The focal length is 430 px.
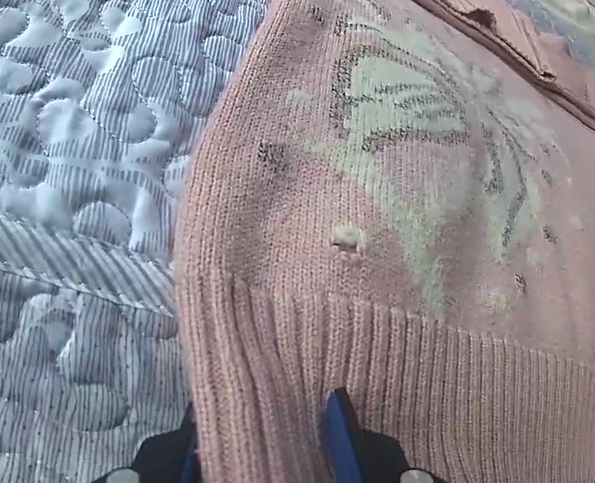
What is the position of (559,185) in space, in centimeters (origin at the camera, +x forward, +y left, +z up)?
(27.7, -19.8, 4.9)

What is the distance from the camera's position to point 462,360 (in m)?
0.160

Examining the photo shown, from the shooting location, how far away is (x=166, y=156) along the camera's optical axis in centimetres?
14.1

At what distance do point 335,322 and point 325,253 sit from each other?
23 millimetres

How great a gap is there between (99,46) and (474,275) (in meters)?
0.185

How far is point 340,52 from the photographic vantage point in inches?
7.65

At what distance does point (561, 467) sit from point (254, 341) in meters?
0.190

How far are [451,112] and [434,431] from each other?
0.161m

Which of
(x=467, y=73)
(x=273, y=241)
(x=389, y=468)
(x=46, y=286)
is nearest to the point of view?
(x=389, y=468)

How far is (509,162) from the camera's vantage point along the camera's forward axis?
0.245 metres

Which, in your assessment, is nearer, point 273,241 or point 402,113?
point 273,241

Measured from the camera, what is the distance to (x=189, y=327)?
0.362ft

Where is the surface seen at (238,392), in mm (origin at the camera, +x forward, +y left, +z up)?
(102, 15, -38)

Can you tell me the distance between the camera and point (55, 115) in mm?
123

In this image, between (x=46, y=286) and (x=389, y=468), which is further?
(x=46, y=286)

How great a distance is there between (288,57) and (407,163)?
0.223 feet

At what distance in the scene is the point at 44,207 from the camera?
11.3cm

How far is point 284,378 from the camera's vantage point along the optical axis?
116 mm

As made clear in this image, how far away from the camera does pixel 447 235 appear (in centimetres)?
17.5

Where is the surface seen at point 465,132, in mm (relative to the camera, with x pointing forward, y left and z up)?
(216, -92, 62)

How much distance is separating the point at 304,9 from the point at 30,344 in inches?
7.49

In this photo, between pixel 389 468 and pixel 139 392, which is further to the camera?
pixel 139 392

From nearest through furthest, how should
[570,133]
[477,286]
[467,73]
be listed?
[477,286]
[467,73]
[570,133]
